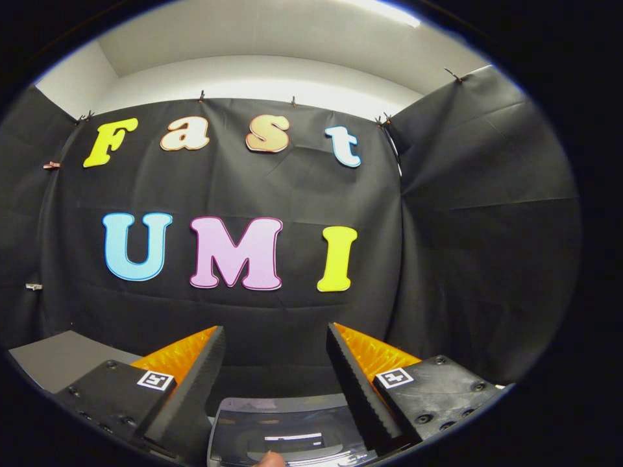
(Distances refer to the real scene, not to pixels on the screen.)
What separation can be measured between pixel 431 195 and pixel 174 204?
1.095m

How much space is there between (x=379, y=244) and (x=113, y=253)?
117.4cm

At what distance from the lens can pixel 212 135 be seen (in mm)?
801

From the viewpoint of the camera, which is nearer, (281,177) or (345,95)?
(281,177)

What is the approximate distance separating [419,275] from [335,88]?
1339 mm

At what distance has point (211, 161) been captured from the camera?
78.7 cm

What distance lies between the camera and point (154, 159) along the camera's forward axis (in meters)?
0.694

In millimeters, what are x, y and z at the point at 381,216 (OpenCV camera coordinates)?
(335, -91, 978)

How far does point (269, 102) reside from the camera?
924 millimetres

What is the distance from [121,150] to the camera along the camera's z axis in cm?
62.3

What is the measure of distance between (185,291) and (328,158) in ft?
3.021

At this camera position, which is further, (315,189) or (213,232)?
(315,189)

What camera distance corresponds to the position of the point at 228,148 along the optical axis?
816 mm

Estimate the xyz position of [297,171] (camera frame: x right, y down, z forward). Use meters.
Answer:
(-0.054, -0.315, 0.906)

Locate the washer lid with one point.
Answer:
(289,431)

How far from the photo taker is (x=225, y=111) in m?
0.843

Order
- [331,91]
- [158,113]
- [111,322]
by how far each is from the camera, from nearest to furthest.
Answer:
[111,322], [158,113], [331,91]

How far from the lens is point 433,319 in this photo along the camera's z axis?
730 mm
